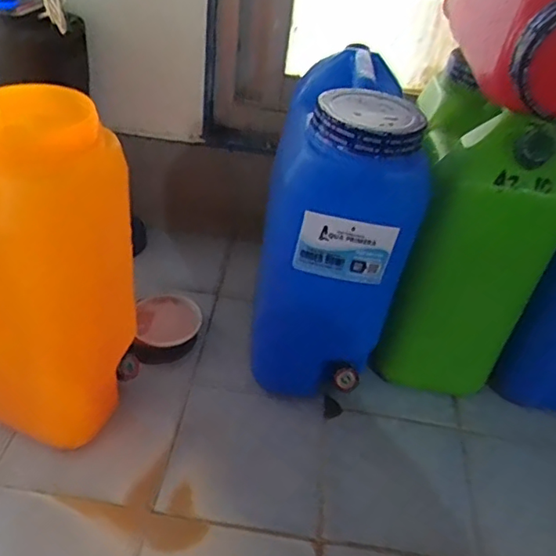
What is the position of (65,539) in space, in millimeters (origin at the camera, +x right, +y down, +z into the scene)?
(-235, 289, 633)

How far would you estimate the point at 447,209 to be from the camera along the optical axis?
731 mm

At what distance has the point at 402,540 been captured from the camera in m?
0.686

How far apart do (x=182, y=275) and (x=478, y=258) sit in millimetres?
514

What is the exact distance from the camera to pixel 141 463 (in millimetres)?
726

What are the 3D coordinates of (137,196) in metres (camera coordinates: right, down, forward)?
(-0.265, -0.154, 1.081)

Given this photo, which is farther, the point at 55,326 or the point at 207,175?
the point at 207,175

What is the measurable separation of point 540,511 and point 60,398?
24.10 inches

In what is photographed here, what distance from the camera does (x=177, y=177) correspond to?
1.052 m

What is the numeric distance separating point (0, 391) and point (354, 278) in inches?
16.64

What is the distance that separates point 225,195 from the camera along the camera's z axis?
1.042 m

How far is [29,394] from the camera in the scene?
62.5 centimetres

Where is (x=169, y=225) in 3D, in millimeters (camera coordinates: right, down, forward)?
(-210, -101, 1108)

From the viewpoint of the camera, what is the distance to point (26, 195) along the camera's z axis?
49.5 centimetres

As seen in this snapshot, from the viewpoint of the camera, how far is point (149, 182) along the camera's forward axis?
3.494 feet

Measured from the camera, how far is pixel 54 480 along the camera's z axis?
0.693 meters

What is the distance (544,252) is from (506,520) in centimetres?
35.0

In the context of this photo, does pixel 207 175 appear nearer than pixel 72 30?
No

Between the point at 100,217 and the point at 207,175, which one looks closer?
the point at 100,217

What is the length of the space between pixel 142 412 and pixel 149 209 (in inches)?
17.44

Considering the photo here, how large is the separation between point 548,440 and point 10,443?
2.401ft

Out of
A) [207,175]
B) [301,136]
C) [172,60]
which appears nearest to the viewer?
[301,136]

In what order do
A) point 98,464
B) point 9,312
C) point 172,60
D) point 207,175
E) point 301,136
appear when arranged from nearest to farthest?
point 9,312, point 301,136, point 98,464, point 172,60, point 207,175
